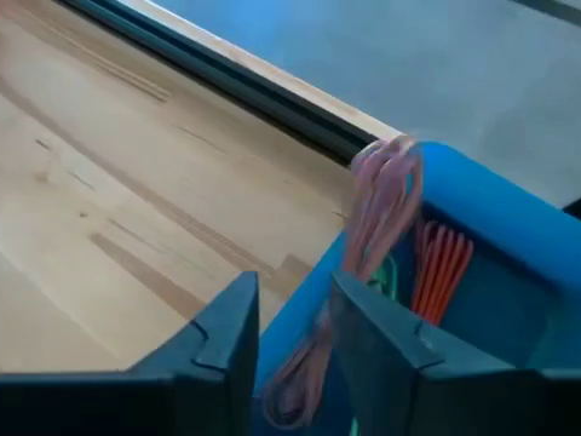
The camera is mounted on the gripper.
Give the two-axis move, ignoring depth, that centers the gripper on the blue bin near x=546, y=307. Approximately 14.9 cm to the right and 6.7 cm down.
How far is it, along the gripper's heading, from the fingertips to the blue bin? That'd be 9.1 cm.
